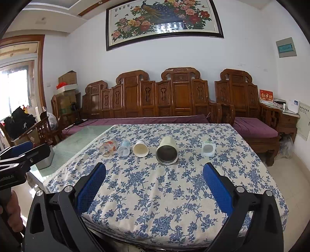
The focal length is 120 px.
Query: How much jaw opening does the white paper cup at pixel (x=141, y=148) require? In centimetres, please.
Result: 7 centimetres
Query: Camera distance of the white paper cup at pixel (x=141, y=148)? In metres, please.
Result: 0.54 metres
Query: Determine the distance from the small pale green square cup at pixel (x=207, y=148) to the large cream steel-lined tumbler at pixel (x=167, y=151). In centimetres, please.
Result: 18 centimetres
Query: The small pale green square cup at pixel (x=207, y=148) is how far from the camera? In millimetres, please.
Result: 488 millimetres
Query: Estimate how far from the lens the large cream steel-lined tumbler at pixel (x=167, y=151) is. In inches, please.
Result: 19 inches
